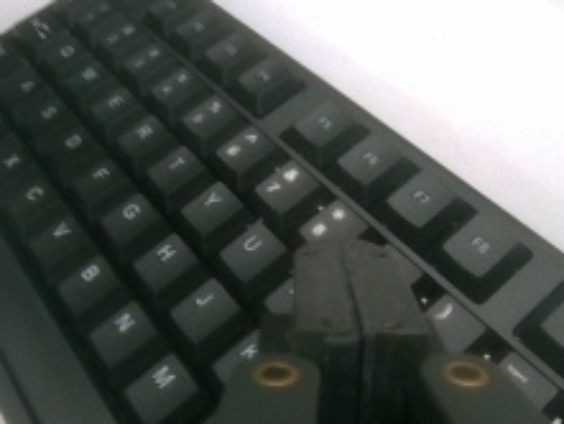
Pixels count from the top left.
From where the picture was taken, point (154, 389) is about 5.0 in away.
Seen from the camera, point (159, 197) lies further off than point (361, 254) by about 2.4 in.
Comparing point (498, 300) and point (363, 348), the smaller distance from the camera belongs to point (363, 348).
